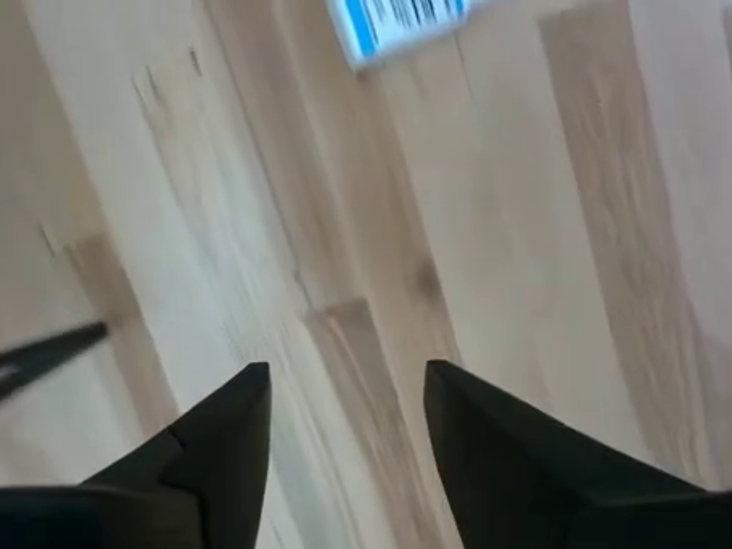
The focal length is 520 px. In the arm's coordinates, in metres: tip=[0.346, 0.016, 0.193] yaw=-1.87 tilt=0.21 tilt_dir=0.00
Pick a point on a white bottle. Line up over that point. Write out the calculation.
White bottle: pixel (382, 24)
Going straight down, the gripper lands at: (340, 279)
Error right in the image ≈ 0.020 m
Error up in the image ≈ 0.126 m
Image right, in the arm's axes = (cos(yaw), sin(yaw)) = (cos(-1.87), sin(-1.87)) = (-0.295, -0.956)
Image up, in the arm's axes = (-sin(yaw), cos(yaw)) = (0.956, -0.295)
Move = error right × image right + error up × image up = 0.020 × (-0.295, -0.956) + 0.126 × (0.956, -0.295) = (0.115, -0.056) m
Goal = tip + move = (0.346, 0.016) + (0.115, -0.056) = (0.461, -0.040) m
Distance to move = √(0.115² + (-0.056)²) = 0.128 m
Lined up before moving (within 0.02 m)? 0.128 ≥ 0.02, so no
